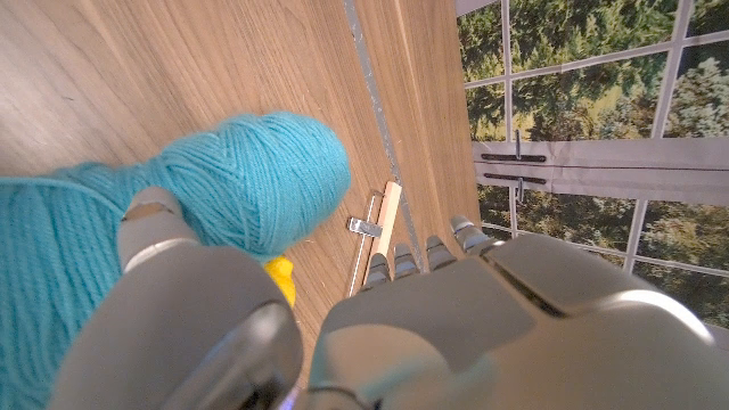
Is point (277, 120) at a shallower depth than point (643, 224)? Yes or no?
Yes.
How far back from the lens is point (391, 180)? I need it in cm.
41.1
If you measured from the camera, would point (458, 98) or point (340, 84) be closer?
point (340, 84)
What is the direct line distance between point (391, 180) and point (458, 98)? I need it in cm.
25.0
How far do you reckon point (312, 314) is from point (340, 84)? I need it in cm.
27.8
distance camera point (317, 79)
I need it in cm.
29.9
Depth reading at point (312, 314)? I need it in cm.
33.8
